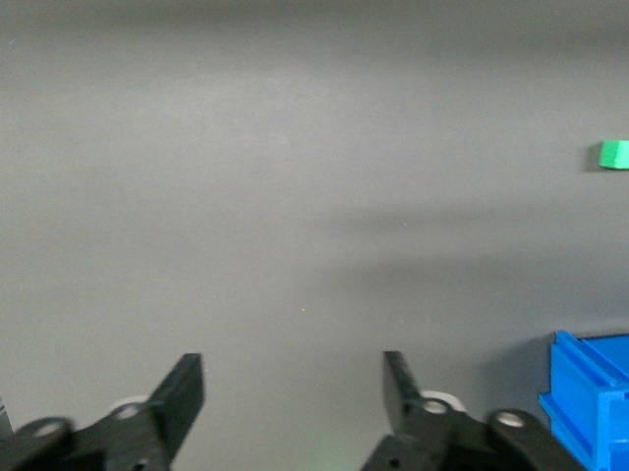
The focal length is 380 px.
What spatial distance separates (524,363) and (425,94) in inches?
17.93

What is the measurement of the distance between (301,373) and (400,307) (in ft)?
0.66

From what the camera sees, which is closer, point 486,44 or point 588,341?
point 486,44

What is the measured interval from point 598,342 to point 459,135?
1.291 ft

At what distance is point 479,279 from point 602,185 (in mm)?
217

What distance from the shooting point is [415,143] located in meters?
0.54

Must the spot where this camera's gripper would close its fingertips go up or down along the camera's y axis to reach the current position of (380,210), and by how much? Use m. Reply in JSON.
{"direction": "up", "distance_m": 0.106}

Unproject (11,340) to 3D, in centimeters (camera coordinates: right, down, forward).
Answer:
(-52.7, 17.4, 65.0)

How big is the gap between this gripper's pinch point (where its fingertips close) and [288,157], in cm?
43.2

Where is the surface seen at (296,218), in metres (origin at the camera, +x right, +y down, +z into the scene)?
(-0.032, -0.032, 0.576)

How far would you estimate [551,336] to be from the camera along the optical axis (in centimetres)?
60.4

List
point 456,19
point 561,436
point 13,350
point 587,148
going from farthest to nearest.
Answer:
1. point 13,350
2. point 561,436
3. point 587,148
4. point 456,19

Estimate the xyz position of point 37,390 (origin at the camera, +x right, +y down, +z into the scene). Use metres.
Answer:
(-0.497, 0.268, 0.671)

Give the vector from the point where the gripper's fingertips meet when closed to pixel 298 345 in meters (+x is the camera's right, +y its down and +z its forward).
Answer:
(-0.021, 0.113, 0.464)

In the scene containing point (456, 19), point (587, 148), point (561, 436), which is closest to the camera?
point (456, 19)

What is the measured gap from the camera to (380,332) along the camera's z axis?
24.23 inches

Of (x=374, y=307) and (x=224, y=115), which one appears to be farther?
(x=374, y=307)

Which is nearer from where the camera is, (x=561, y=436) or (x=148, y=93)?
(x=148, y=93)

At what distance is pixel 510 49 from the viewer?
0.51 m

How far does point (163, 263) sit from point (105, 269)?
0.10m

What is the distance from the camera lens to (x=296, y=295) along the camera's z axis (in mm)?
607

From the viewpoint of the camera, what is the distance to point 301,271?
596 mm

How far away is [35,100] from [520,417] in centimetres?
69.2

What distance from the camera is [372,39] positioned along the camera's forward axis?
51.1 centimetres

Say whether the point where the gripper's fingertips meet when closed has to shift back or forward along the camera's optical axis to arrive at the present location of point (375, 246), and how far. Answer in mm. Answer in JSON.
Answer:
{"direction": "forward", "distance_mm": 418}

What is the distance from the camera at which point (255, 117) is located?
54.3cm

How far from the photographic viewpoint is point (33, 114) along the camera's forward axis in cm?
55.4
